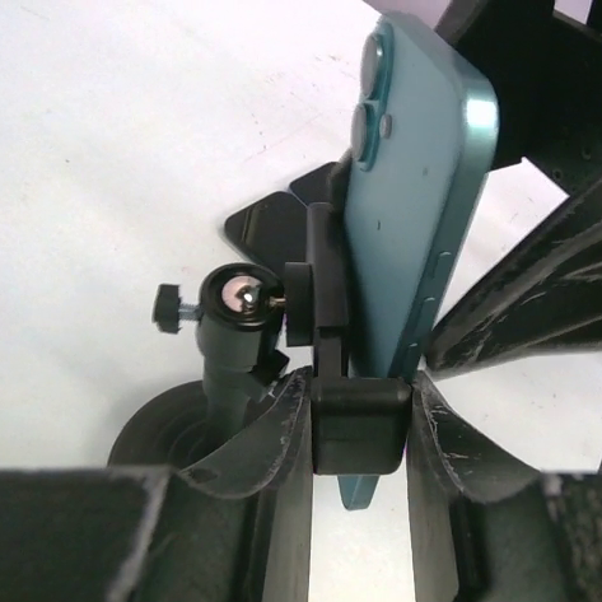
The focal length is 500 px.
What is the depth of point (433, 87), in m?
0.095
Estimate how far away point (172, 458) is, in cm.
27.3
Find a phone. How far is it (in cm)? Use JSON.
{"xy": [427, 113], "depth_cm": 9.8}
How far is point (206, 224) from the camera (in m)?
0.396
